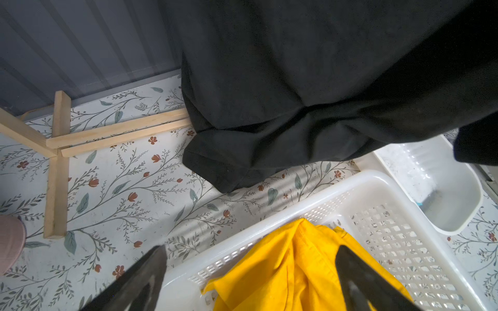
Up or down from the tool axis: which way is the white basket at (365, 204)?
Down.
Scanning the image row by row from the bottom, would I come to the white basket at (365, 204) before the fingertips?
No.
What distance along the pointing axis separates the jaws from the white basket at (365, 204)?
15.3 cm.
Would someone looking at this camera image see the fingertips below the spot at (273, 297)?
No.
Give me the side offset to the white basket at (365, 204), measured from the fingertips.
Right 18.7 cm.
